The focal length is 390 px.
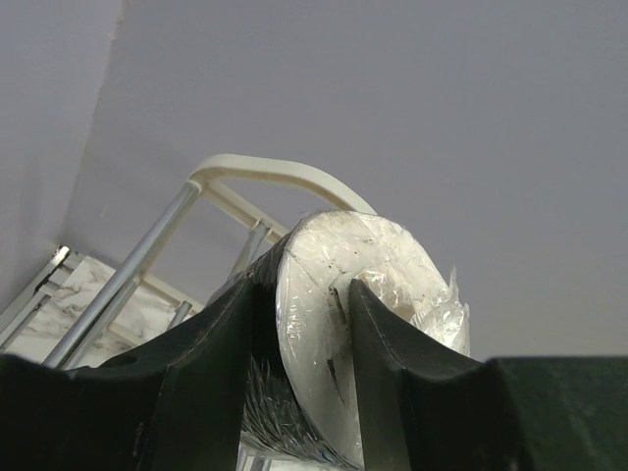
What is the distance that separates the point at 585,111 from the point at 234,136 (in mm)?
294

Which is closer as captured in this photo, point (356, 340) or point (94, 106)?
point (356, 340)

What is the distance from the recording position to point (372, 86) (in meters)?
0.309

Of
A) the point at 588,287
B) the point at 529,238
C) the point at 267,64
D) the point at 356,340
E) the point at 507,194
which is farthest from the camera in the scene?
the point at 588,287

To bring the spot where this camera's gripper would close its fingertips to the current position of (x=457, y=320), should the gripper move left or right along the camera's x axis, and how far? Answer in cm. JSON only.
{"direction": "right", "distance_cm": 6.5}

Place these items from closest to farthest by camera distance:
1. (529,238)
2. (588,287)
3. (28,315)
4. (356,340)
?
(356,340)
(529,238)
(588,287)
(28,315)

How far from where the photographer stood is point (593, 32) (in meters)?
0.252

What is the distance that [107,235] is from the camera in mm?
519

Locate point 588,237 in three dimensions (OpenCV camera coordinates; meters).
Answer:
(0.269, -0.002, 0.376)

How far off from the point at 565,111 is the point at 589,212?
0.114m

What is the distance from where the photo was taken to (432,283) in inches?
6.69

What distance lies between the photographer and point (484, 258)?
421 millimetres

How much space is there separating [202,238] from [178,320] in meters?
0.134

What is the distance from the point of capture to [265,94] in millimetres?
331

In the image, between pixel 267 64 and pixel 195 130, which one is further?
pixel 195 130

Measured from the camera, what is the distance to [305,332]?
5.11 inches

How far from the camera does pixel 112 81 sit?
13.74 inches

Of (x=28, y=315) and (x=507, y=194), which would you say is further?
(x=28, y=315)

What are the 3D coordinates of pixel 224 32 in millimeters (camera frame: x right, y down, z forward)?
(-73, -163, 299)

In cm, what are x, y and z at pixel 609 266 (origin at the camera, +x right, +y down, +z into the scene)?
(30.6, 2.7, 39.6)

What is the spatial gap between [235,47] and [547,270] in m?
0.384

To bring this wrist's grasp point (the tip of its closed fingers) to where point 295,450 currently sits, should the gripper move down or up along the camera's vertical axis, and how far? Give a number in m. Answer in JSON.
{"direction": "down", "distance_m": 0.058}

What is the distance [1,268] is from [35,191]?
10.4cm

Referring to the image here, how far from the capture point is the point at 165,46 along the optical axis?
31.6 centimetres

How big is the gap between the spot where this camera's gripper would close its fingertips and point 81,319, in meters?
0.118

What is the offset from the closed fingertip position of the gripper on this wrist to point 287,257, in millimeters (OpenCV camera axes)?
(-4, -12, -11)

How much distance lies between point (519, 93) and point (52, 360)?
34.3cm
